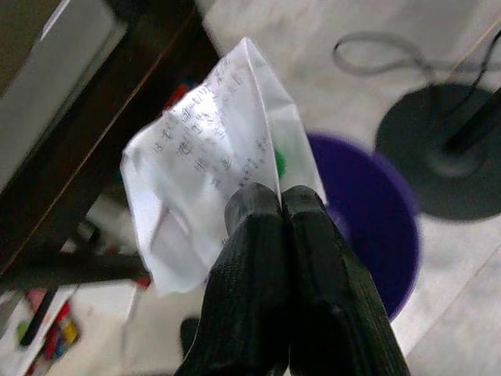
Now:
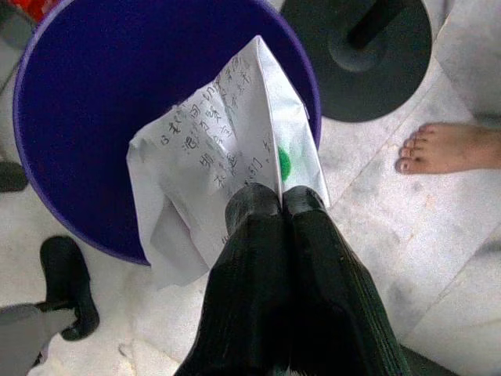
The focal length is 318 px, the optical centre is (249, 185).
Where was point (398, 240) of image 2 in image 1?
out of view
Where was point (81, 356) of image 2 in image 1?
out of view
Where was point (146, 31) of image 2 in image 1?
hidden
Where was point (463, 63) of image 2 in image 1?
out of view
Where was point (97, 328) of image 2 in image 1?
out of view
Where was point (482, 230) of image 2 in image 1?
out of view
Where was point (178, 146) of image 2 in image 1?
moved
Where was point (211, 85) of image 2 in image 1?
moved
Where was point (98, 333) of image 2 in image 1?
out of view
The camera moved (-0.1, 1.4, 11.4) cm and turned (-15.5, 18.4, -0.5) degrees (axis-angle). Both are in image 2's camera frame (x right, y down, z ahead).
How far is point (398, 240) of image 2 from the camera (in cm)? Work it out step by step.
In image 1: out of view, so can't triangulate
Depth by eye ≈ 65.4 cm
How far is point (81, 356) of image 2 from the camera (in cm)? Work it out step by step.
In image 1: out of view, so can't triangulate
Depth by eye ≈ 59.4 cm
